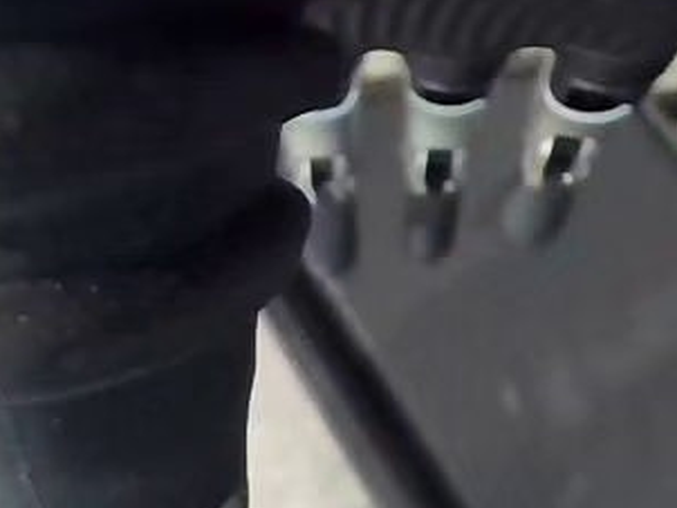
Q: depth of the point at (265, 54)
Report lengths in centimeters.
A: It's roughly 5.7 cm from the lens.
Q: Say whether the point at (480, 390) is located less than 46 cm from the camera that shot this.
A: Yep.
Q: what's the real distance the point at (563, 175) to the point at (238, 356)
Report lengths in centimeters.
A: I'd say 10.8 cm.
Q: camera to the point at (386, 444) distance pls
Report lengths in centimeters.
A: About 30.8 cm from the camera.
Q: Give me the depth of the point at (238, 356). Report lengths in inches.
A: Approximately 2.6 in.
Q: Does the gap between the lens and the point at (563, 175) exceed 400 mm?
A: Nope.
